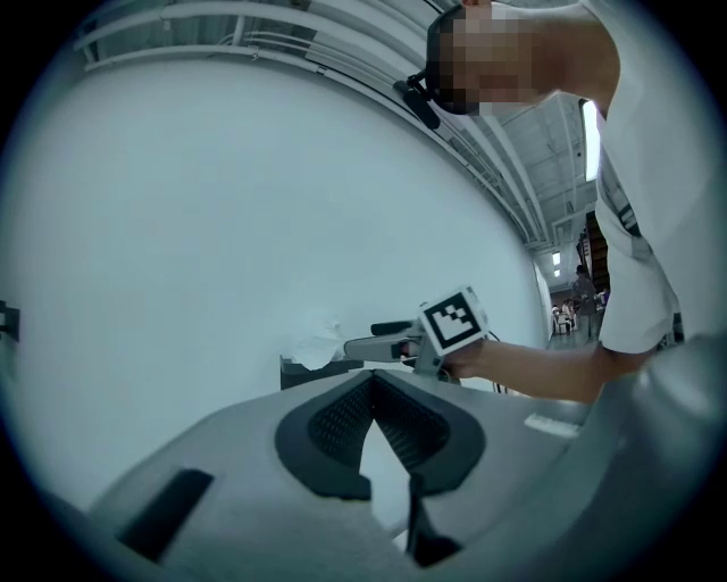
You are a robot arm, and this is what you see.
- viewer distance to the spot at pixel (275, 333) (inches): 14.3
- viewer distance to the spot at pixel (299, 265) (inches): 16.7
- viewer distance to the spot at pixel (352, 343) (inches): 9.8
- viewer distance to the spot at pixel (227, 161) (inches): 13.9
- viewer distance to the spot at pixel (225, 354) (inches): 11.7
